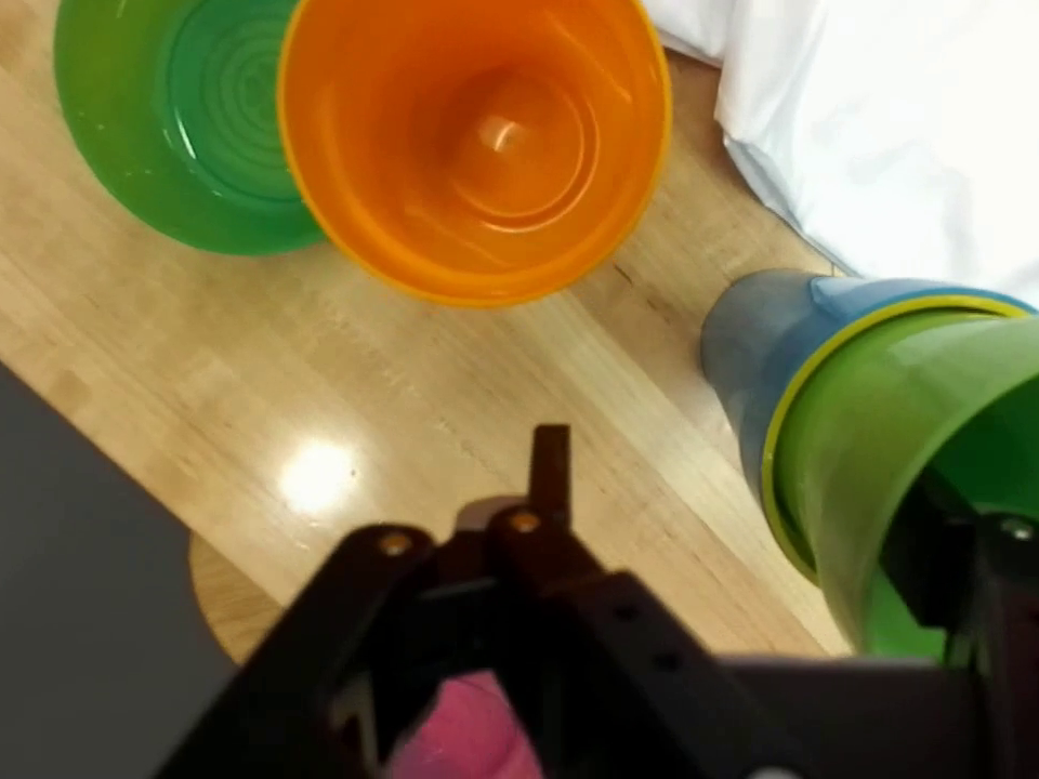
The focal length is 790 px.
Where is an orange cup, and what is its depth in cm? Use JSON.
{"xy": [474, 109], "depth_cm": 31.5}
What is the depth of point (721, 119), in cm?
29.5
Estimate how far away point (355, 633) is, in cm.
9.4
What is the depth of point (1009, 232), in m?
0.328
